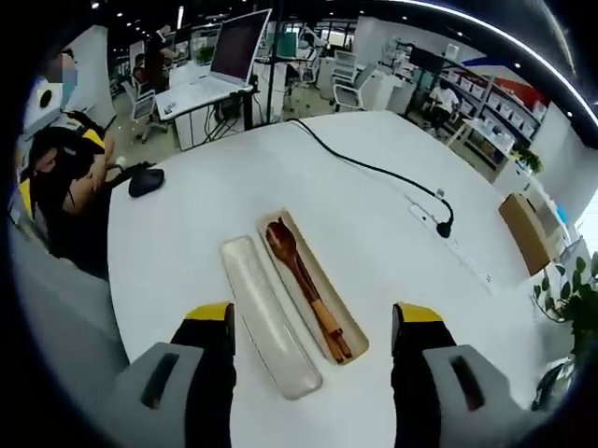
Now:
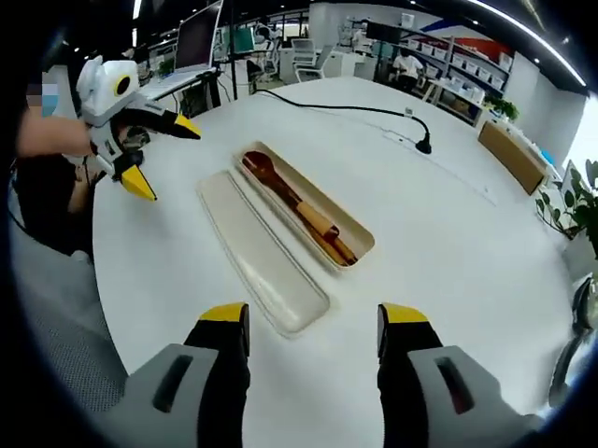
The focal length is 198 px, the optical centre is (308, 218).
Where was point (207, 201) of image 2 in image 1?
[229, 268]
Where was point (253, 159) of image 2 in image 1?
[277, 234]
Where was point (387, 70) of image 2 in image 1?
[423, 98]
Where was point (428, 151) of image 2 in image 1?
[447, 235]
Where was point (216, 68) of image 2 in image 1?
[252, 87]
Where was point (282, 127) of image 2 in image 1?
[311, 184]
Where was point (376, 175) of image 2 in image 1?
[390, 267]
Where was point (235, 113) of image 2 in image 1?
[266, 147]
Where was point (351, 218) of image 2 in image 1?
[356, 324]
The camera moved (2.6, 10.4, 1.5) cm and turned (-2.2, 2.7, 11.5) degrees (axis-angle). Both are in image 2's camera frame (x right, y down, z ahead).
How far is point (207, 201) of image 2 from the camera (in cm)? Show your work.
Match in image 1: (229, 268)
Lens distortion: too large to triangulate
Depth ≈ 23.6 cm
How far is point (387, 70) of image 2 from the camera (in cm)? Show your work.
Match in image 1: (423, 98)
Lens distortion: too large to triangulate
Depth ≈ 312.9 cm
